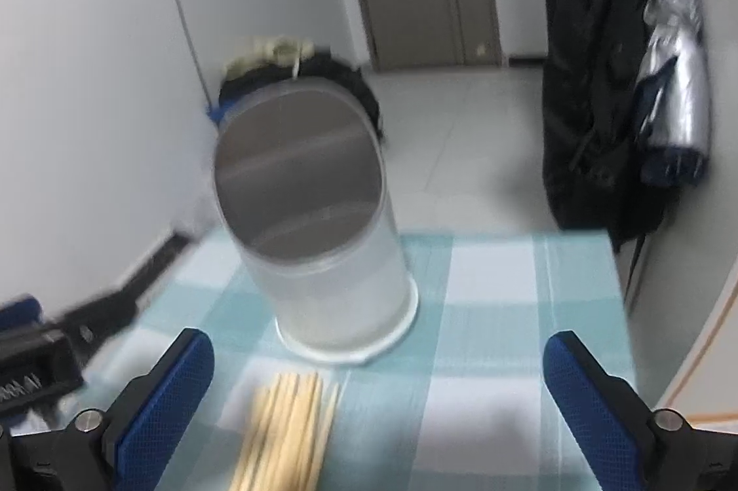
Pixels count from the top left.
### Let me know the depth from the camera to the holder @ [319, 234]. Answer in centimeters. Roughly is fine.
Around 24 cm

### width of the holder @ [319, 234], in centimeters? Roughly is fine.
Around 10 cm

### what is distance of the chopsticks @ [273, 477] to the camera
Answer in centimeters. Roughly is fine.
Around 21 cm

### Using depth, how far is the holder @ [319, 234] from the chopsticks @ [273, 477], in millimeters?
Around 159 mm

